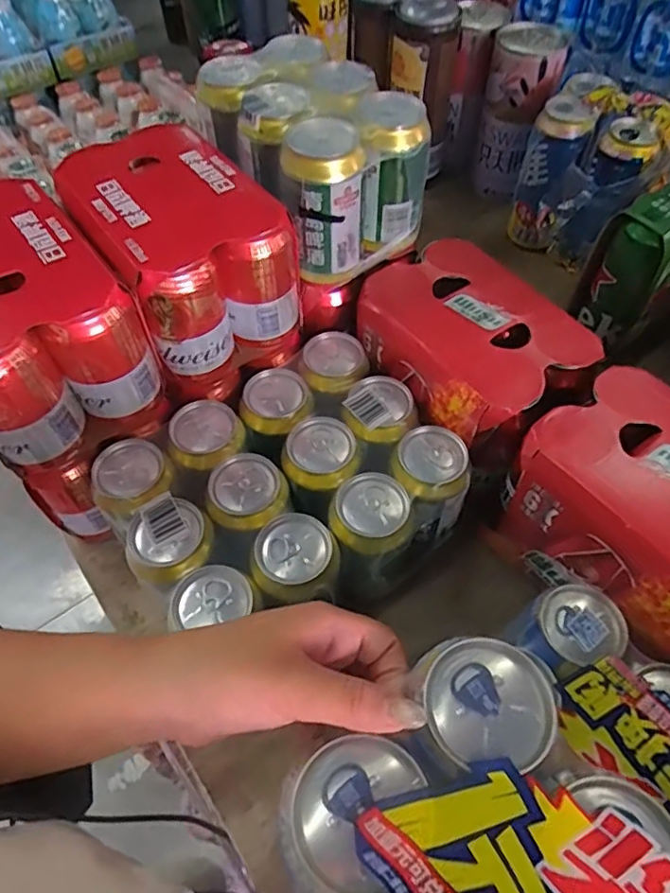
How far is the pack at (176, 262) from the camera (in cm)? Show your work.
Endpoints: (82, 148), (229, 402)
Real size ~ 25.2 cm
Apparent size = sqrt((229 - 82)**2 + (402 - 148)**2) = 293 px
Focal length ~ 590 px
Distance = focal length * real size / apparent size = 590 * 25.2 / 293 = 50.7 cm
